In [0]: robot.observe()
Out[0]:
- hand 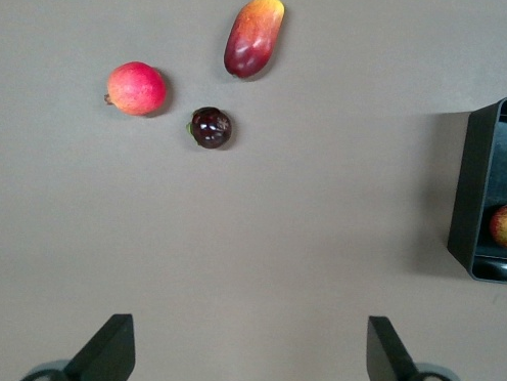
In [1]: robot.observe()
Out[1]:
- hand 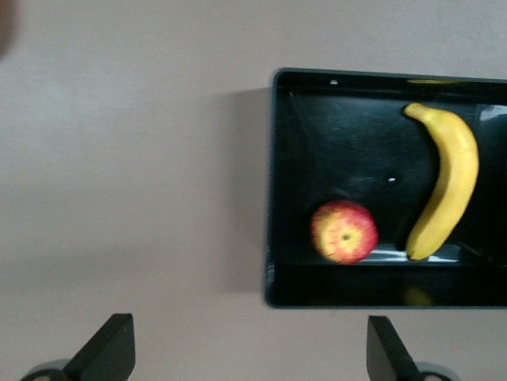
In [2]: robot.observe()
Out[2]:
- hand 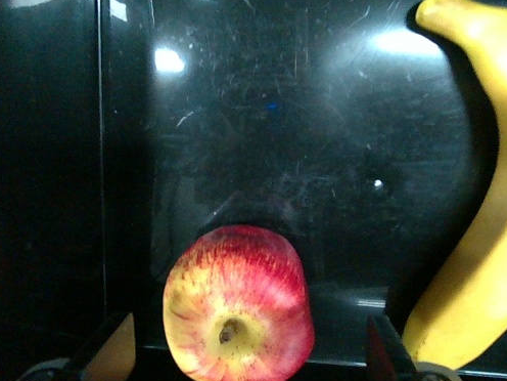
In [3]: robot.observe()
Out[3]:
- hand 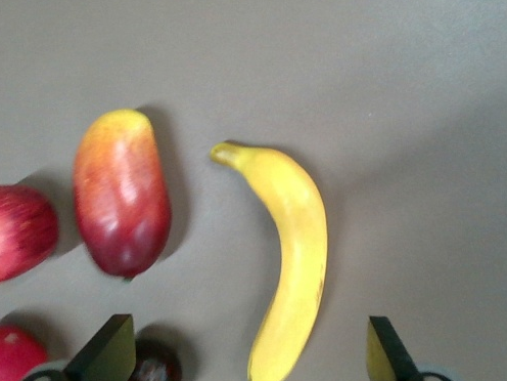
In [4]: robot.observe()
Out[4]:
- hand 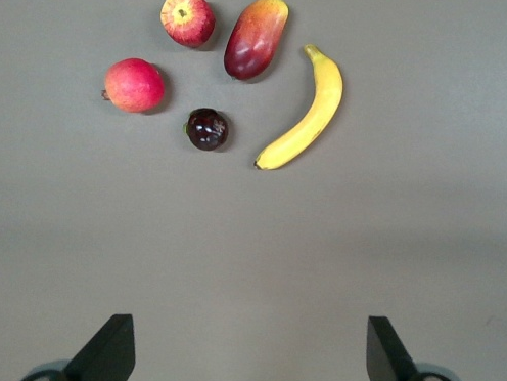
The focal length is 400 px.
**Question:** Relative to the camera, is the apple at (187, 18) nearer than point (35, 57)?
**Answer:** Yes

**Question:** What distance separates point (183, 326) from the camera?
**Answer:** Somewhere near 660mm.

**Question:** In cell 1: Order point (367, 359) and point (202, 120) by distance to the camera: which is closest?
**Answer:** Point (367, 359) is closer.

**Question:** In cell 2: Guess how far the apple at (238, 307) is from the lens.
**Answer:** The camera is 162mm from the apple at (238, 307).

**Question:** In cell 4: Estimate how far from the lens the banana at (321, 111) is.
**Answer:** I'd estimate 546mm.

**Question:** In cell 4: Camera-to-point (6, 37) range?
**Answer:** Approximately 623mm.

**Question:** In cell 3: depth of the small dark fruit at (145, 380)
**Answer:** Somewhere near 290mm.

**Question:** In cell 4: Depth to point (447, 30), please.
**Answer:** Point (447, 30) sits about 541mm away.

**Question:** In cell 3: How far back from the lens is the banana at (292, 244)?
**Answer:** Maybe 278mm.

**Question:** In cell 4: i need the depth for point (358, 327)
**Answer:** About 622mm.

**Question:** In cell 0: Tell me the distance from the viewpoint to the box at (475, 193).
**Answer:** 522mm from the camera.

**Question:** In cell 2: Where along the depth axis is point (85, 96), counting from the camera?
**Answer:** 198mm, roughly.

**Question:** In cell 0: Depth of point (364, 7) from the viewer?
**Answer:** It's 572mm away.

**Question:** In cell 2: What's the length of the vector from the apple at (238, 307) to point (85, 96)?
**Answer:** Roughly 126mm in a straight line.

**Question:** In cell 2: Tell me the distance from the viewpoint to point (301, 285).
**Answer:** Around 173mm.

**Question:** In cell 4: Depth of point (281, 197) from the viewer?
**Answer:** The depth is 608mm.

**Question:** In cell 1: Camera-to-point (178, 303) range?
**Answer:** It's about 517mm away.

